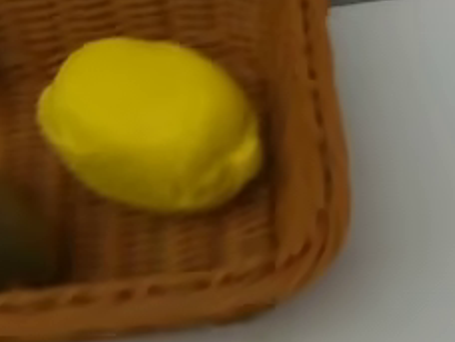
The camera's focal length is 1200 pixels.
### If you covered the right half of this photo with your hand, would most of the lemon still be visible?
Yes.

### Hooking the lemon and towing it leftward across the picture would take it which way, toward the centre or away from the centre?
Away from the centre.

